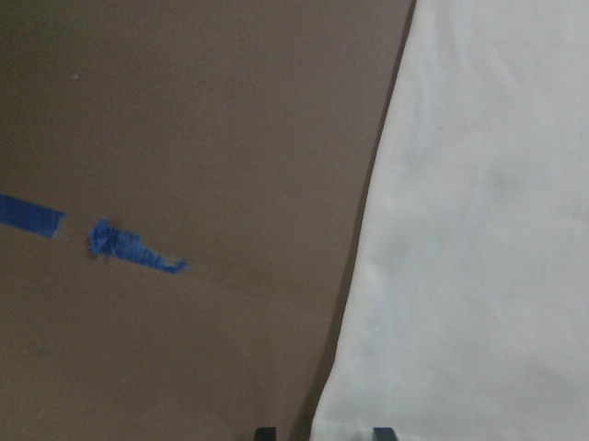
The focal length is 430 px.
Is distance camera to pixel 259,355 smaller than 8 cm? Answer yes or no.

No.

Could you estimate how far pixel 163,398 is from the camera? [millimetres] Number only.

156

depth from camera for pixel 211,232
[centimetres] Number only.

16.4

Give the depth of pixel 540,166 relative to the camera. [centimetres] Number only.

18.0

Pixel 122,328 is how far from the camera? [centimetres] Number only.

15.7

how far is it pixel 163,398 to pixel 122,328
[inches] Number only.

1.2

